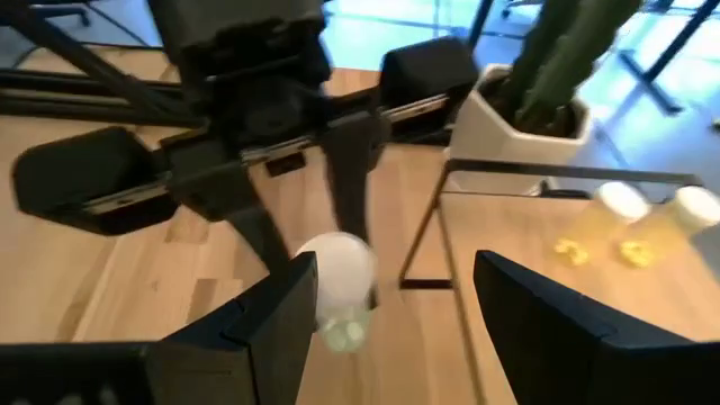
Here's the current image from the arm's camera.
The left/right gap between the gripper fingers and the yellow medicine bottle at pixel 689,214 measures 18.2 cm to the right.
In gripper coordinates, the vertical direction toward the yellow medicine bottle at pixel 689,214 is down.
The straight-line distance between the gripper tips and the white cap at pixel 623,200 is 17.4 cm.
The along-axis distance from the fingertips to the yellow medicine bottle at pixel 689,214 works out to 10.5 cm.
